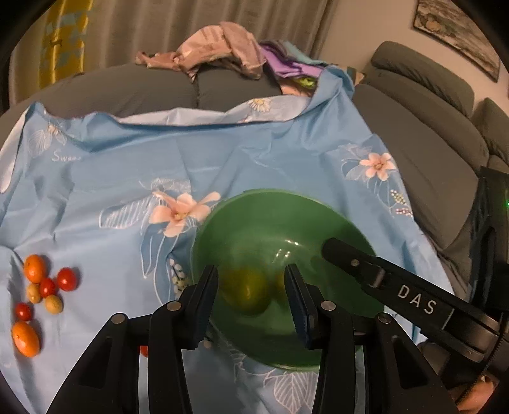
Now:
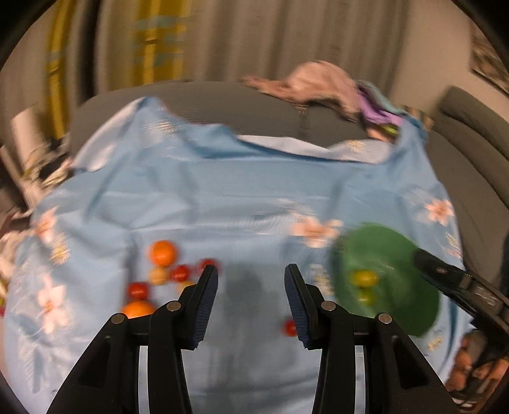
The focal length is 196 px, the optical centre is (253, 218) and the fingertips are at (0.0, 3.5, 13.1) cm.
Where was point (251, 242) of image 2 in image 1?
[110, 240]
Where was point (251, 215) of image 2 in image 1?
[108, 208]
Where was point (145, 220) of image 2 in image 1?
[25, 236]
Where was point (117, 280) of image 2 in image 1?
[7, 303]
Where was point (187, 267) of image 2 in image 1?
[52, 280]
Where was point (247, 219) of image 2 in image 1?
[103, 213]
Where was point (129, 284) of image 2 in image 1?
[15, 306]
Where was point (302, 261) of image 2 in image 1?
[160, 256]
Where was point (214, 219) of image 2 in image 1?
[73, 221]
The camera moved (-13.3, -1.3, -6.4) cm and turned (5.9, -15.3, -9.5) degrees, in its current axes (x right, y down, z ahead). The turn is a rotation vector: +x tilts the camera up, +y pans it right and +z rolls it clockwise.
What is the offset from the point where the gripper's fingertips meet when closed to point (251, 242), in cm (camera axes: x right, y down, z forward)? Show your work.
In image 1: (110, 240)
Lens distortion: too large to triangulate
Depth by eye: about 32.0 cm
Right of the camera = (x - centre x) * depth / focal length = (251 - 253) * 32.0 / 196 = -0.3 cm
Down from the camera = (y - centre y) * depth / focal length = (242 - 218) * 32.0 / 196 = 3.9 cm
From the fingertips = (right, down, depth) - fingertips = (-0.3, 3.9, 32.0) - (0.0, 3.5, 13.1) = (-0.3, 0.4, 18.9) cm
Between the fingers? no
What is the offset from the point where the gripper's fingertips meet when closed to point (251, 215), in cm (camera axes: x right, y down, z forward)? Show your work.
In image 1: (108, 208)
Lens distortion: too large to triangulate
Depth by eye: about 33.1 cm
Right of the camera = (x - centre x) * depth / focal length = (251 - 253) * 33.1 / 196 = -0.3 cm
Down from the camera = (y - centre y) * depth / focal length = (215 - 218) * 33.1 / 196 = -0.5 cm
From the fingertips = (right, down, depth) - fingertips = (-0.3, -0.5, 33.1) - (0.0, 3.5, 13.1) = (-0.3, -4.0, 20.0) cm
Between the fingers? no
